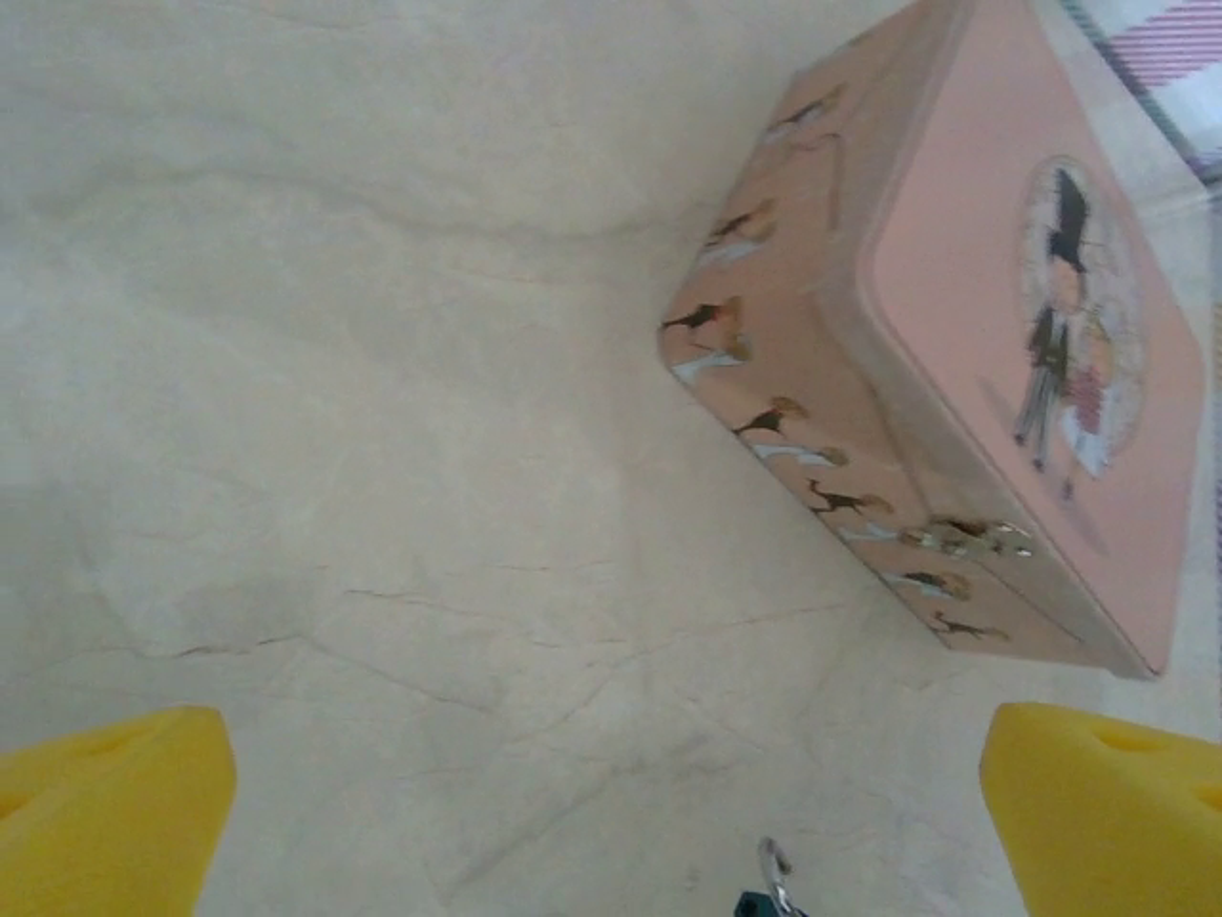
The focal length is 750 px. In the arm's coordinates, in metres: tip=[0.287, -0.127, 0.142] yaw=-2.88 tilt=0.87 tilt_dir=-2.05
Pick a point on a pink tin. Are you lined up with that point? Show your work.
Pink tin: pixel (927, 316)
Spot straight below the gripper: (300, 657)
Offset right in the image: about 0.144 m
Offset up in the image: about 0.093 m
Image right, in the arm's axes = (cos(yaw), sin(yaw)) = (cos(-2.88), sin(-2.88)) = (-0.966, -0.259)
Image up, in the arm's axes = (-sin(yaw), cos(yaw)) = (0.259, -0.966)
Move = offset right * image right + offset up * image up = 0.144 * (-0.966, -0.259) + 0.093 * (0.259, -0.966) = (-0.115, -0.127) m
Target = tip + move = (0.287, -0.127) + (-0.115, -0.127) = (0.172, -0.254) m
Distance to move = sqrt((-0.115)^2 + (-0.127)^2) = 0.171 m
Lined up (within 0.02 m)? 0.171 >= 0.02, so no
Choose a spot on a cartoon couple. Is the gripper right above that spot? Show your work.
Cartoon couple: pixel (1072, 348)
Spot straight below the gripper: (300, 657)
Offset right in the image: about 0.243 m
Offset up in the image: about 0.101 m
Image right, in the arm's axes = (cos(yaw), sin(yaw)) = (cos(-2.88), sin(-2.88)) = (-0.966, -0.259)
Image up, in the arm's axes = (-sin(yaw), cos(yaw)) = (0.259, -0.966)
Move = offset right * image right + offset up * image up = 0.243 * (-0.966, -0.259) + 0.101 * (0.259, -0.966) = (-0.209, -0.161) m
Target = tip + move = (0.287, -0.127) + (-0.209, -0.161) = (0.078, -0.288) m
Distance to move = sqrt((-0.209)^2 + (-0.161)^2) = 0.264 m
Lined up (within 0.02 m)? 0.264 >= 0.02, so no
